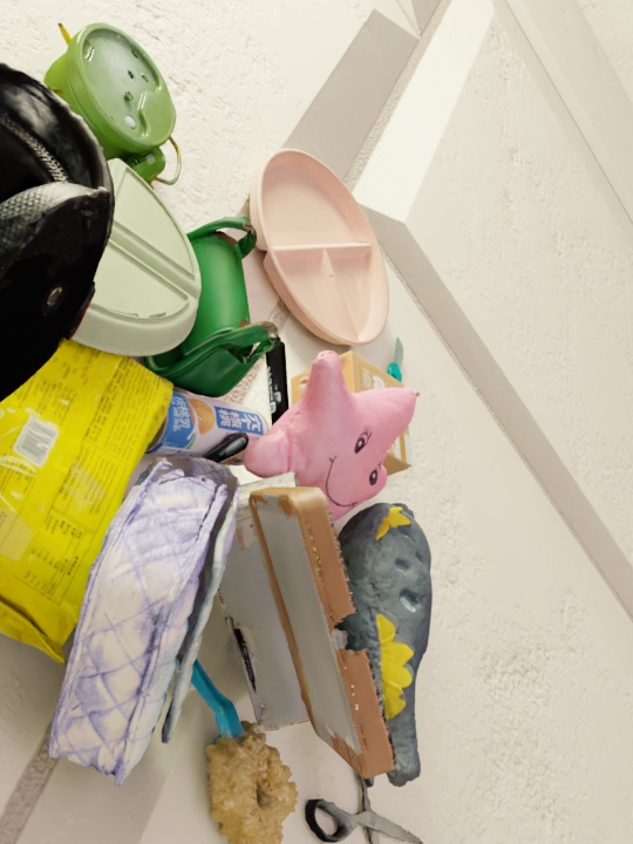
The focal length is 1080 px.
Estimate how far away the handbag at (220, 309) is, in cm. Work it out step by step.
Endpoints: (248, 218), (187, 390)
Physical span: about 15.2 cm
Span in the image = sqrt((248 - 187)^2 + (390 - 218)^2) = 182 px
Depth = focal length * physical span / span in the image = 1080 * 15.2 / 182 = 90.2 cm
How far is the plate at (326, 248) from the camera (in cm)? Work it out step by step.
Endpoints: (276, 152), (360, 345)
Physical span: about 22.8 cm
Span in the image = sqrt((360 - 276)^2 + (345 - 152)^2) = 210 px
Depth = focal length * physical span / span in the image = 1080 * 22.8 / 210 = 117.3 cm
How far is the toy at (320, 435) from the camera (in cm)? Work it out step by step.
Endpoints: (408, 388), (332, 520)
Physical span: about 13.2 cm
Span in the image = sqrt((408 - 332)^2 + (520 - 388)^2) = 152 px
Depth = focal length * physical span / span in the image = 1080 * 13.2 / 152 = 93.8 cm
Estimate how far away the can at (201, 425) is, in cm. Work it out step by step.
Endpoints: (166, 409), (264, 433)
Physical span: about 8.4 cm
Span in the image = sqrt((264 - 166)^2 + (433 - 409)^2) = 101 px
Depth = focal length * physical span / span in the image = 1080 * 8.4 / 101 = 89.8 cm
